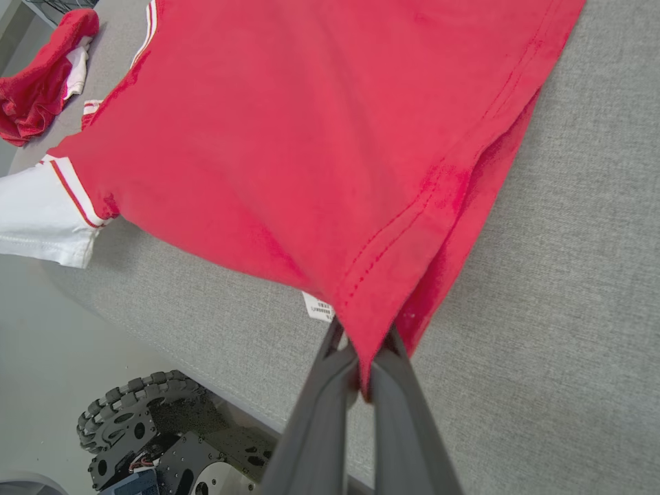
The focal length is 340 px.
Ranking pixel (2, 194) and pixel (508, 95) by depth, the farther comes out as pixel (2, 194).
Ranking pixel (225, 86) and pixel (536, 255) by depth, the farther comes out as pixel (225, 86).
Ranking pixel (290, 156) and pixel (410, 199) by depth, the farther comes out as pixel (290, 156).
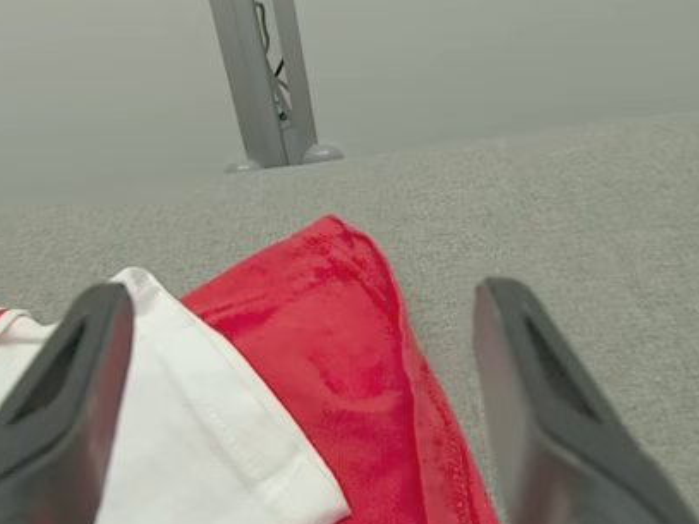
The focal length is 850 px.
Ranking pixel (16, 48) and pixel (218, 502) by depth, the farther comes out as pixel (16, 48).
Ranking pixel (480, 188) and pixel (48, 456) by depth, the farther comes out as pixel (480, 188).
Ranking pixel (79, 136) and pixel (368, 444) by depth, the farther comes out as pixel (79, 136).
